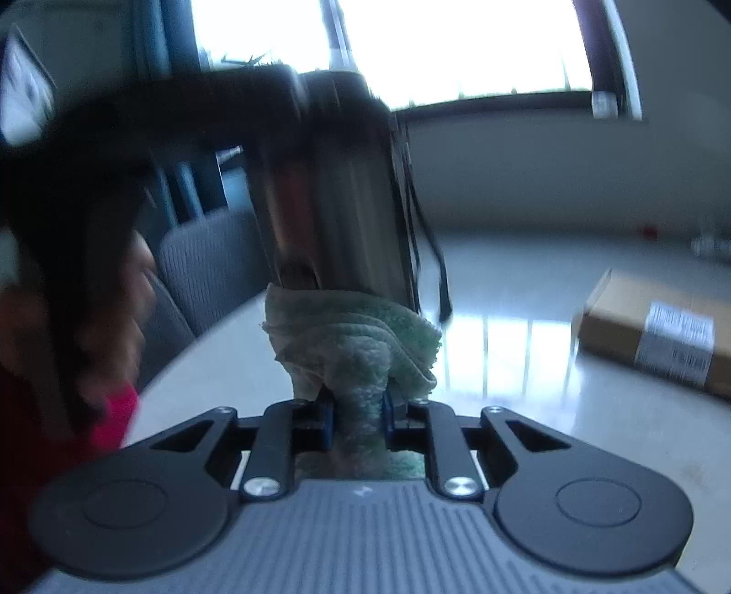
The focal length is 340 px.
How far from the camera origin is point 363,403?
106 millimetres

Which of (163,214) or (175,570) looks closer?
(175,570)

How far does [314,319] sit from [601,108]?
73.6 centimetres

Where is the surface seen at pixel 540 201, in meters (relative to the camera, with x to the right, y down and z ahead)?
(0.346, -0.223, 0.617)

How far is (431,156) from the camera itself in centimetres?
67.2

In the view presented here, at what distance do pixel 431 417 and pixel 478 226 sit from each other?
2.241ft

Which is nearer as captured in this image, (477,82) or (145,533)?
(145,533)

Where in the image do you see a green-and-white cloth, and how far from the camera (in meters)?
[352,347], 0.108 meters

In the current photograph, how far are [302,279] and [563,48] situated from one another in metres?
0.91

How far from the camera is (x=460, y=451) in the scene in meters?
0.07

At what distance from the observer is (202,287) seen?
85.4cm

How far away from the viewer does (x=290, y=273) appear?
11.5cm

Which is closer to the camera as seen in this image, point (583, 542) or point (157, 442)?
point (583, 542)

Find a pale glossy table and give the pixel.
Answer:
(503, 329)

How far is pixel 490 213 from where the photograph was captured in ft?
2.21

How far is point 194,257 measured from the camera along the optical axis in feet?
2.76

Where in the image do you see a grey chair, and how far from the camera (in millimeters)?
(201, 270), 855 millimeters

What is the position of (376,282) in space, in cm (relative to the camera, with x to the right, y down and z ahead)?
(0.2, -1.0, 12.0)

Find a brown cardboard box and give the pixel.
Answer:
(658, 334)

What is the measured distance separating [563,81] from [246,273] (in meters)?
1.02

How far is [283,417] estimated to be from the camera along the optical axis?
8.5cm
